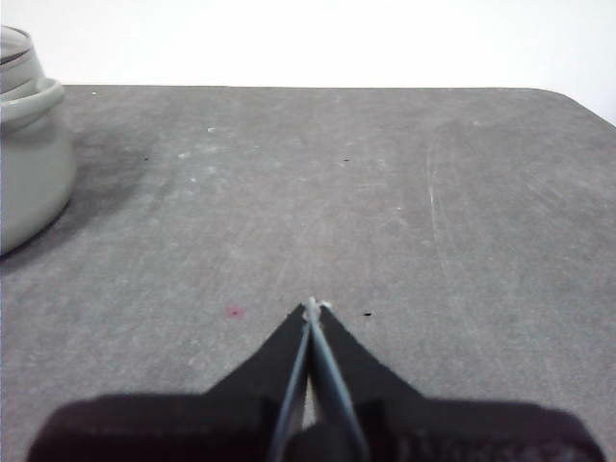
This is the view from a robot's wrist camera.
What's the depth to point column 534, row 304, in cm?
Roughly 30.0 centimeters.
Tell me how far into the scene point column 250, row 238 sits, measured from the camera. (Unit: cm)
Roughly 36.1 centimeters.
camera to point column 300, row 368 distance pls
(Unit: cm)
Roughly 9.8 centimeters.
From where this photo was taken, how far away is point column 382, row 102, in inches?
Roughly 26.0 inches.
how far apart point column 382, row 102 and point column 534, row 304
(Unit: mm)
Roughly 440 millimeters.
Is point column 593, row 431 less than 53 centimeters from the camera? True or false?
True.
